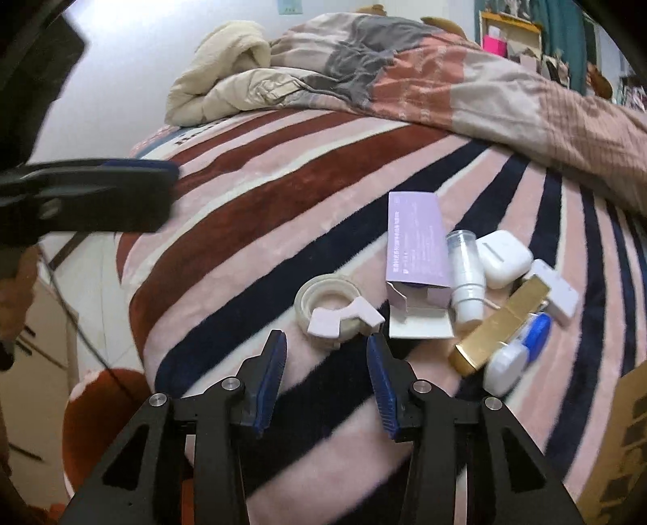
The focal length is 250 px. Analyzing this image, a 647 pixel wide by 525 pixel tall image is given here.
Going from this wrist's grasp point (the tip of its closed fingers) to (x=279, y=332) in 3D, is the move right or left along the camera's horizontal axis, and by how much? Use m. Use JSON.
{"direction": "left", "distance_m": 0.022}

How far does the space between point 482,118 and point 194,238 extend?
1.425ft

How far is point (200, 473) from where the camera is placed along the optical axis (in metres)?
0.041

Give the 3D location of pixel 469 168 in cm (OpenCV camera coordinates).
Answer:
(17.9, -13.1, 24.6)

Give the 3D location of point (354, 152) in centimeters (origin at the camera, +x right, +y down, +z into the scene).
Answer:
(4.0, -15.3, 28.0)

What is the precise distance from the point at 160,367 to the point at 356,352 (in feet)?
0.420

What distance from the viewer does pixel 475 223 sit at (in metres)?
0.183

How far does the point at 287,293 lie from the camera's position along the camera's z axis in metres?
0.157

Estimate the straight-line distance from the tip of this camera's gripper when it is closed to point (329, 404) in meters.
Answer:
0.032

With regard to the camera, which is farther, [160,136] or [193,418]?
[160,136]

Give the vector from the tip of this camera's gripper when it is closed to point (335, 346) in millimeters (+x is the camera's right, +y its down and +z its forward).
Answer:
(6, 2, 2)

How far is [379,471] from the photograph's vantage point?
0.086 metres

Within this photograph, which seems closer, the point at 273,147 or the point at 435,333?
the point at 435,333

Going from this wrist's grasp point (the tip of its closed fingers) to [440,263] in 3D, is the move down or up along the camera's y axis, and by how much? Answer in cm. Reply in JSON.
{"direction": "up", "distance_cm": 4.3}

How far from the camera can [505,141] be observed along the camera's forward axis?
27.1 cm

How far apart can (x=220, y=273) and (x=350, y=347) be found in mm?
106

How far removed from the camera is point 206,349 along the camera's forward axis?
5.33 inches

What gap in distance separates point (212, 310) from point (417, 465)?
146 millimetres

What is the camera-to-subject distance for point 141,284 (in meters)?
0.187

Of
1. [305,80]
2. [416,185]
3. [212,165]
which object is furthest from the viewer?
[305,80]

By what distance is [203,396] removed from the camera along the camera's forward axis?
70 millimetres

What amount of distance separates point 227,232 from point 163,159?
1.184 feet

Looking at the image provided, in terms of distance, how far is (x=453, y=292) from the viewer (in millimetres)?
129

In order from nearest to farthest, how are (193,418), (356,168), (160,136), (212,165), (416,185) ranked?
(193,418) < (416,185) < (356,168) < (212,165) < (160,136)

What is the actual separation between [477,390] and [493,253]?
0.301ft

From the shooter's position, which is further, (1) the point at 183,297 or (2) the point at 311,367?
(1) the point at 183,297

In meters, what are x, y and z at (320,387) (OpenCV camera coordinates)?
(-0.001, 0.057, 0.118)
